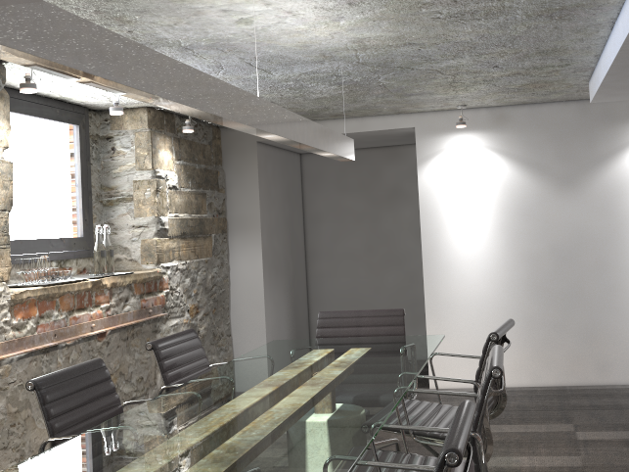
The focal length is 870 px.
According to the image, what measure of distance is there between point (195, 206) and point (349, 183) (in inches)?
85.9

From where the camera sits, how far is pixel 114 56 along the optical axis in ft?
6.33

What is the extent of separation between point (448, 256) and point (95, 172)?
2686 mm

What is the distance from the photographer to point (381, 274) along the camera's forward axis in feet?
26.9

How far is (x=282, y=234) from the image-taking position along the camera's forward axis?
763 cm

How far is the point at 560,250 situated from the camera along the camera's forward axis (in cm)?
647

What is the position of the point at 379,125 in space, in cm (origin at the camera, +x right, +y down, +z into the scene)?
(51, -87, 679)

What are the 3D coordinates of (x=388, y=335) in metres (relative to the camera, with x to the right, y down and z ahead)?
(0.39, 0.52, 4.57)

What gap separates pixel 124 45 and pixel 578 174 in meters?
5.06

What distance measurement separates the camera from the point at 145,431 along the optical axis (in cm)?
266

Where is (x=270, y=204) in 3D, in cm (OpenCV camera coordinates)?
(-37, -27, 733)

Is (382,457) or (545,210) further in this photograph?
(545,210)

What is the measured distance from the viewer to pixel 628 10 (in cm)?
338

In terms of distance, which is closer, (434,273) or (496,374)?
(496,374)

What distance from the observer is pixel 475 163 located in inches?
260

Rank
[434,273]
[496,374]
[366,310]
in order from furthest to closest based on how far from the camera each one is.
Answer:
[434,273] → [366,310] → [496,374]

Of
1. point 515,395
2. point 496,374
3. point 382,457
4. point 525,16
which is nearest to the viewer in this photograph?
point 496,374

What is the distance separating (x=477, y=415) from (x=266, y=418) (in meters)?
0.65

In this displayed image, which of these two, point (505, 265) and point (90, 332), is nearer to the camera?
point (90, 332)

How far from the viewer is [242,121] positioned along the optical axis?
2.76 metres

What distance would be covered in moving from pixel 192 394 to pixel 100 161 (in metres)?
3.00

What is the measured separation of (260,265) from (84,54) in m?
5.28

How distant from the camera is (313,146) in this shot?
366 centimetres
